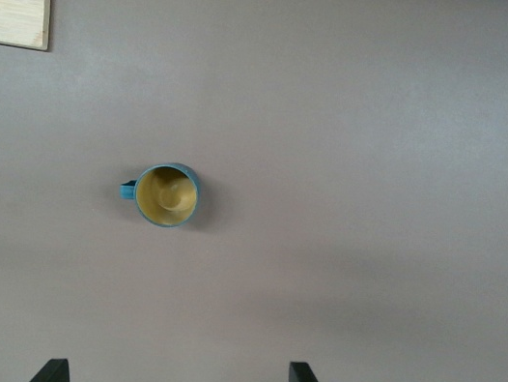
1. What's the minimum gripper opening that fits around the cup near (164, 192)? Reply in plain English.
The cup near (164, 192): about 89 mm.
